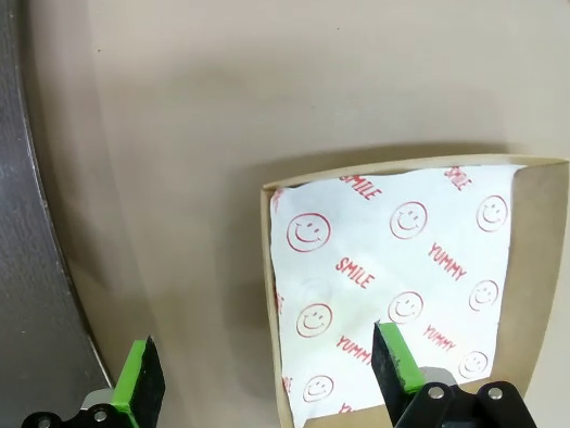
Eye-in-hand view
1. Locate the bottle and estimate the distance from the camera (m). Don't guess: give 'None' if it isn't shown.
None
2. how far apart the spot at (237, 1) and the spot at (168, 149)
about 0.066 m
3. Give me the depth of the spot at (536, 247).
about 0.167 m
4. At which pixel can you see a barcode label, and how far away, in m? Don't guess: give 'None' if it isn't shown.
None
